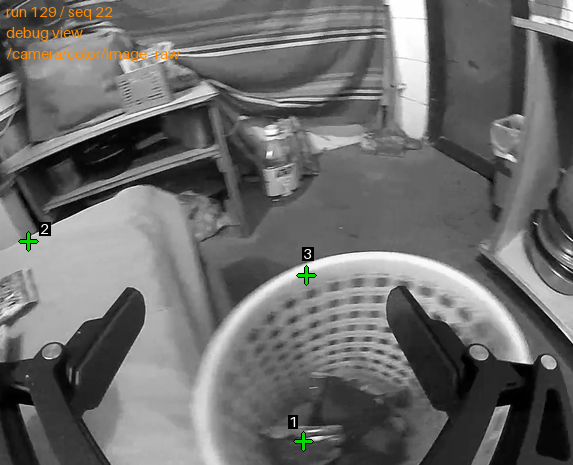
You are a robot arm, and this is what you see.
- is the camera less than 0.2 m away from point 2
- Nope.
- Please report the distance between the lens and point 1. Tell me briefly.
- 0.238 m, roughly.
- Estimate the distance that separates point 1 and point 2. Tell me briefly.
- Just about 0.527 m.
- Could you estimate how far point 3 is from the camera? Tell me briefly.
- Maybe 0.258 m.
